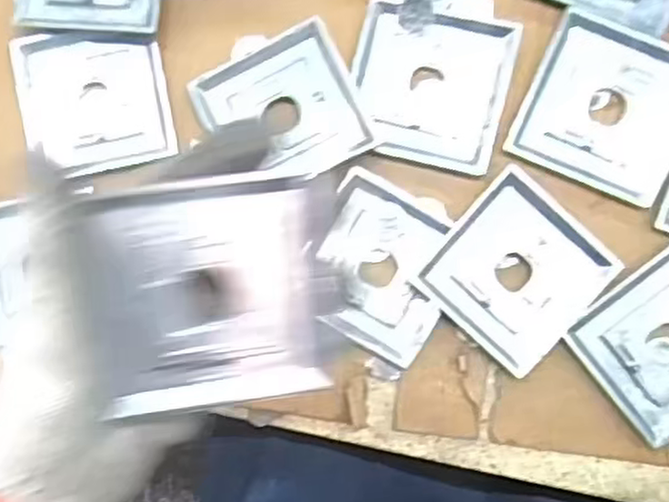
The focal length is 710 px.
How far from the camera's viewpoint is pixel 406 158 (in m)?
0.447

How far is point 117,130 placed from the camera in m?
0.454

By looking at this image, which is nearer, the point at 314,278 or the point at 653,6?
the point at 314,278

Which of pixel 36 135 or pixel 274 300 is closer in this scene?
pixel 274 300

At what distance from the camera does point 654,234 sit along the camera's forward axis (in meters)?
0.447

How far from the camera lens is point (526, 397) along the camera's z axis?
434 millimetres

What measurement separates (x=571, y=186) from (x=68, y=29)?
12.69 inches

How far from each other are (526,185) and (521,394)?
0.124m

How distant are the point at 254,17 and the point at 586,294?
262mm

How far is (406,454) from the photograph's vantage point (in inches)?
17.16

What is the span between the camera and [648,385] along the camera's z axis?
0.436 meters

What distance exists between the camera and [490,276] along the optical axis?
1.441 feet

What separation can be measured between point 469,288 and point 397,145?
0.315 ft

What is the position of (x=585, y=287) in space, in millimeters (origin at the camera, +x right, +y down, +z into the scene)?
(146, 25, 440)

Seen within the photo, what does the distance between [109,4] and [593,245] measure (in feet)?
1.075

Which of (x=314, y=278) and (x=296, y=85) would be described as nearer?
(x=314, y=278)

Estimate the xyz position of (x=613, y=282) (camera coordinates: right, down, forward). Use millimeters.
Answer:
(162, 22, 442)

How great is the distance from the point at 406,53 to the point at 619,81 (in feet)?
0.412

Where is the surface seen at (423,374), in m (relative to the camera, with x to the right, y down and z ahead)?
(0.052, 0.077, 0.436)

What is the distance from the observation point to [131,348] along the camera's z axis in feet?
0.876

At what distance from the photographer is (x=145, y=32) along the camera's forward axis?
0.447 metres
